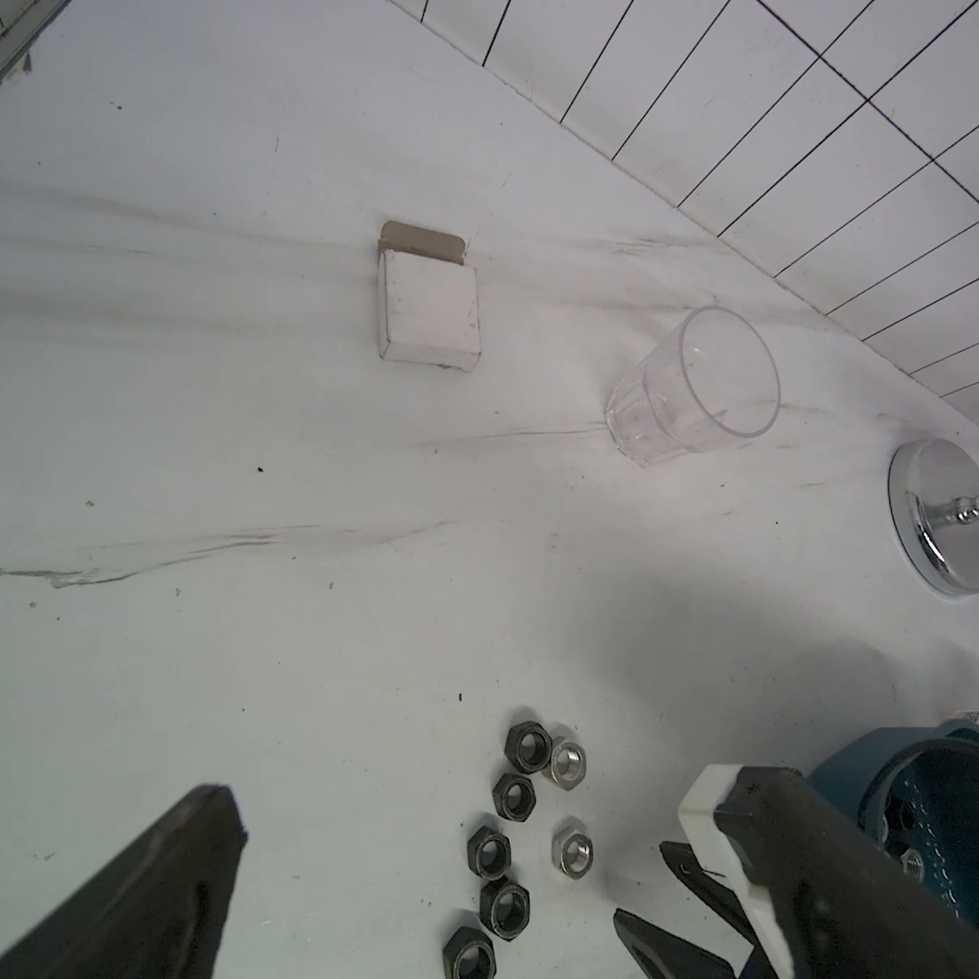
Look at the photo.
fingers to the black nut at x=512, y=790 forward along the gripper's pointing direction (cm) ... 14.5
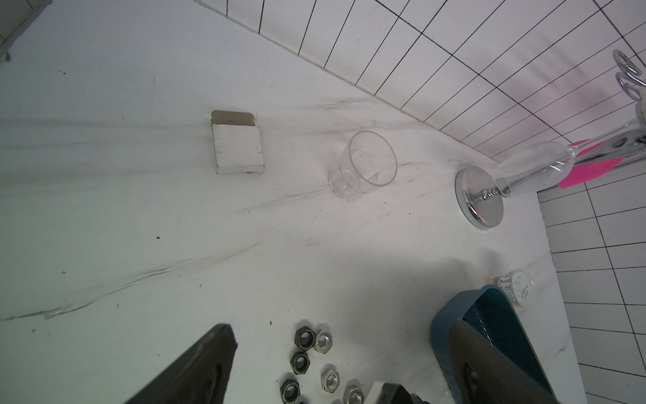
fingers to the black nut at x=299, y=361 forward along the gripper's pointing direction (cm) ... 10.9
